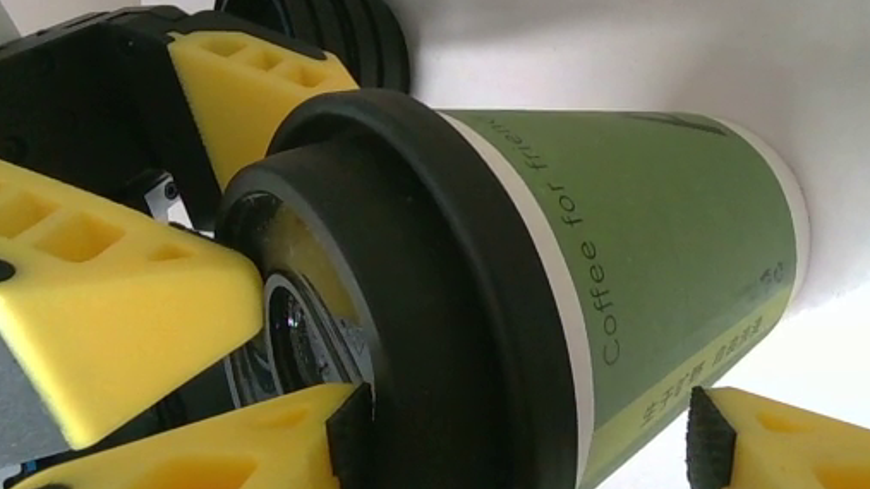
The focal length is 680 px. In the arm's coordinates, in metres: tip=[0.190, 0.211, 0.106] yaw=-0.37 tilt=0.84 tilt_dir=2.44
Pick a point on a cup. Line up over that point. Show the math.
Cup: pixel (666, 227)
Where the gripper would land: (534, 416)
Gap right in the picture ~ -0.004 m
Gap up in the picture ~ 0.019 m
Picture right, in the arm's axes = (cos(yaw), sin(yaw)) = (cos(-0.37), sin(-0.37)) = (0.932, -0.362)
Picture up, in the arm's axes = (-sin(yaw), cos(yaw)) = (0.362, 0.932)
Move = gap right * picture right + gap up * picture up = -0.004 * (0.932, -0.362) + 0.019 * (0.362, 0.932) = (0.003, 0.019) m
Goal = tip + move = (0.190, 0.211) + (0.003, 0.019) = (0.193, 0.230) m
Distance to move = sqrt(0.003**2 + 0.019**2) = 0.019 m
Already lined up (within 0.02 m)? 0.019 < 0.02, so yes
